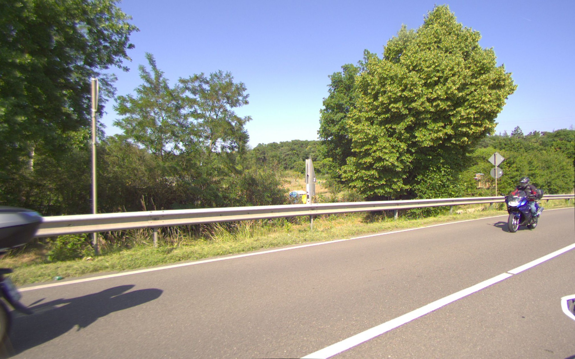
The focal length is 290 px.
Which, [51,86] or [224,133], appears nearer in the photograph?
[51,86]

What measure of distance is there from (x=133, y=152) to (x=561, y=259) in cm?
1975

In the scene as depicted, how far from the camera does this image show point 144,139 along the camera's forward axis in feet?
56.8

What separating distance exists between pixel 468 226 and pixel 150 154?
14672 millimetres

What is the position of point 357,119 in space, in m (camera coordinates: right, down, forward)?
(3.73, -3.30, 16.17)

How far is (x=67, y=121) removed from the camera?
8.25 meters

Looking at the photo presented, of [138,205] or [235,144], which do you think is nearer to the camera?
[138,205]

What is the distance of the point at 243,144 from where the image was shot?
15.9 m

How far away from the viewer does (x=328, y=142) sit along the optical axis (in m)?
29.3

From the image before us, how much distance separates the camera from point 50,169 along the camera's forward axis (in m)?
13.0

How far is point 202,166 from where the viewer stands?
15214 millimetres

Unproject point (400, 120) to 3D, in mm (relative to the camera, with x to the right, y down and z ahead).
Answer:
(5553, -2949, 14799)

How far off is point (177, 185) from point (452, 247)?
45.3 feet

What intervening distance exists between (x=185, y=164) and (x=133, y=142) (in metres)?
3.44

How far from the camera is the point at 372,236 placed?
770cm

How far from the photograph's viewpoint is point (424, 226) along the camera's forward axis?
9.60 metres

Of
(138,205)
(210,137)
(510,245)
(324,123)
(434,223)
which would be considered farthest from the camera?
(324,123)

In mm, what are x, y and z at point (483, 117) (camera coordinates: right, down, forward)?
(9274, -2959, 14135)

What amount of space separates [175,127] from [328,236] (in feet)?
35.8

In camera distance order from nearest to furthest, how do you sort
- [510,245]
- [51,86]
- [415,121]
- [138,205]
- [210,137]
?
[138,205], [510,245], [51,86], [415,121], [210,137]

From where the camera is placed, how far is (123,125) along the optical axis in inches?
605

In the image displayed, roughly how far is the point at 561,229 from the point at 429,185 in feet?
22.7
